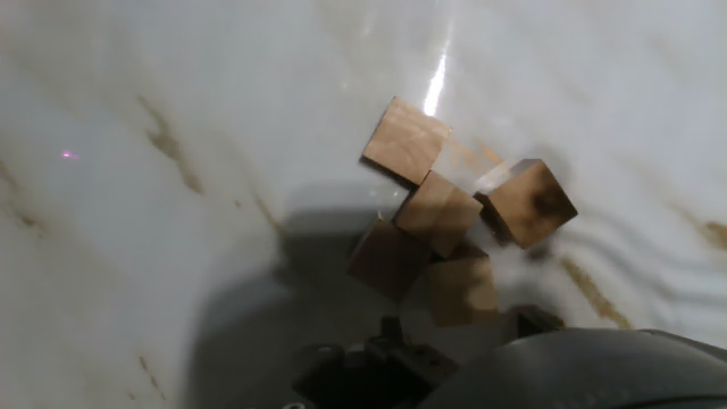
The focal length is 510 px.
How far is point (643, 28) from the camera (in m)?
0.252
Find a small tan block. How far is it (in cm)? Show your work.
Position in the image: (410, 135)
Opposite edges: (391, 171), (423, 112)
Span in pixels = √((423 - 391)² + (171 - 112)²) = 67 px
True span ≈ 2.9 cm
Depth = focal length · true span / span in pixels = 510 · 2.9 / 67 = 22.1 cm
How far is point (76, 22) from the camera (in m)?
0.253
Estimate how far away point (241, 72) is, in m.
0.255
